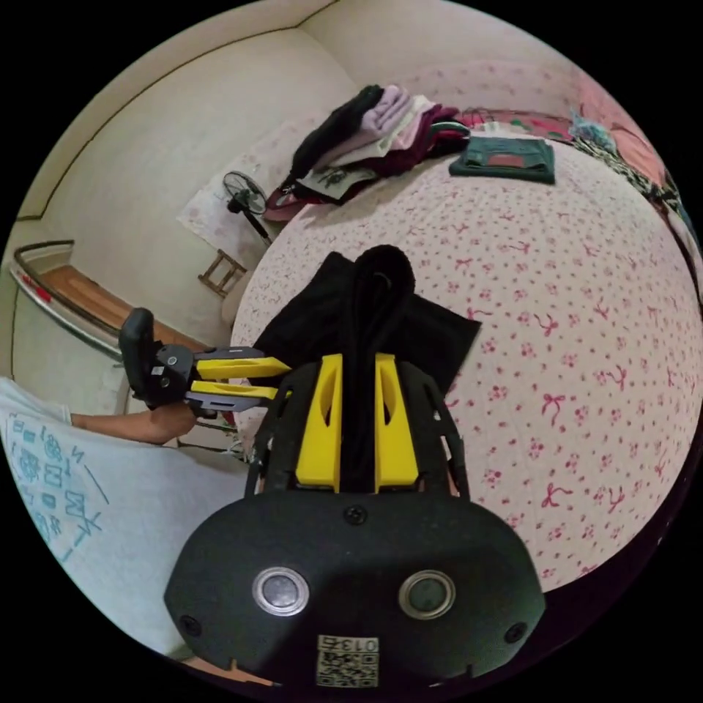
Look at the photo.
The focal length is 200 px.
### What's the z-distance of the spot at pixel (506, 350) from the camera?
18.5 cm

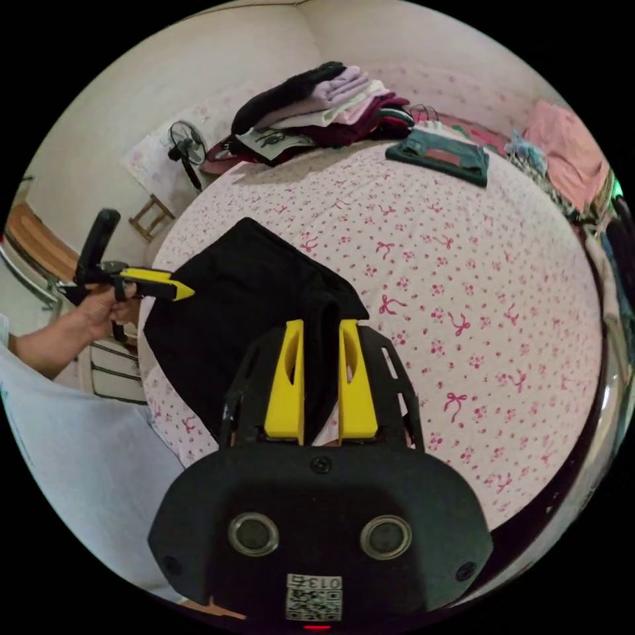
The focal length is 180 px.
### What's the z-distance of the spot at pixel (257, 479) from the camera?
4.0 cm

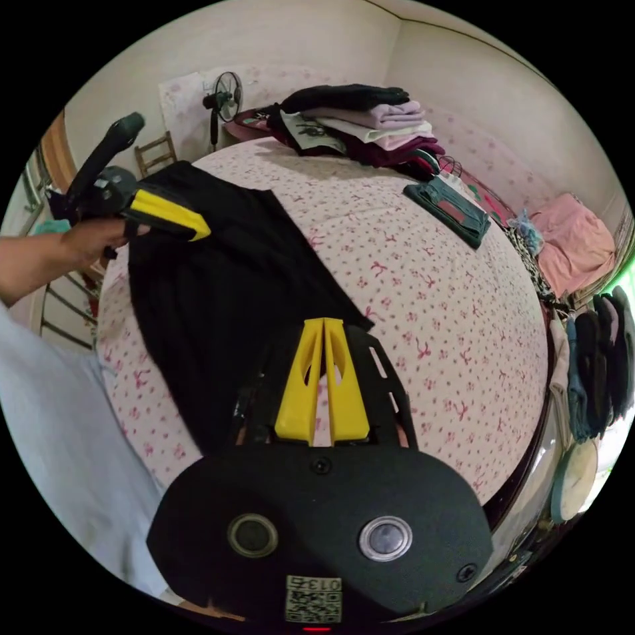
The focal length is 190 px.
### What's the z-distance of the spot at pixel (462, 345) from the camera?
24.5 cm

